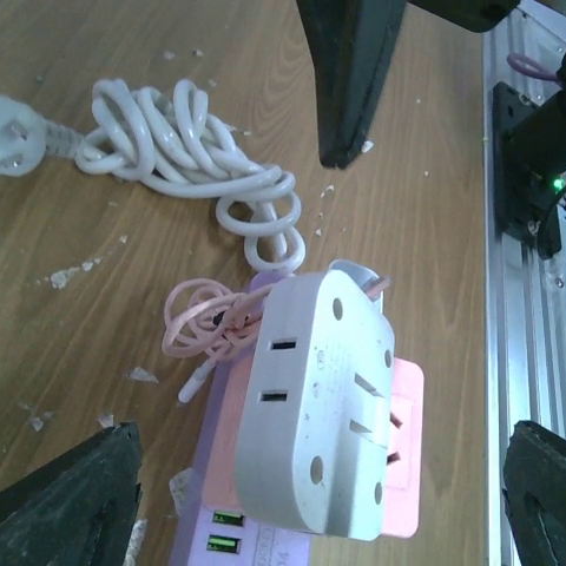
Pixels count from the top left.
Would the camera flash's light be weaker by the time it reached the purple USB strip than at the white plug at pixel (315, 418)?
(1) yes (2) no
(1)
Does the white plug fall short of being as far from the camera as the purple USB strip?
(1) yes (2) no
(1)
